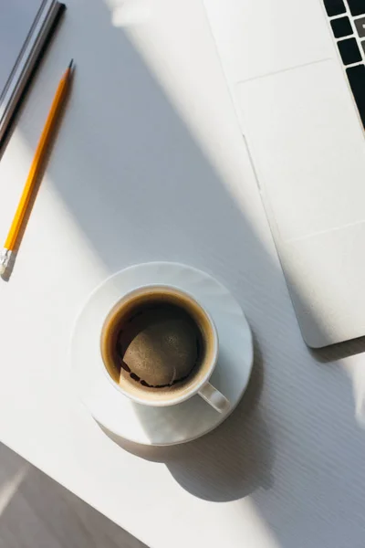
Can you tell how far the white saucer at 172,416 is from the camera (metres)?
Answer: 0.578 m.
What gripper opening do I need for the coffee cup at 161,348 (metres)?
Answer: 0.087 m.
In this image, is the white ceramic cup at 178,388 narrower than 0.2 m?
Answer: Yes.
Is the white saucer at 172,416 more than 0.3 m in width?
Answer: No.
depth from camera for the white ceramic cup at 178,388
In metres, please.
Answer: 0.573 m.
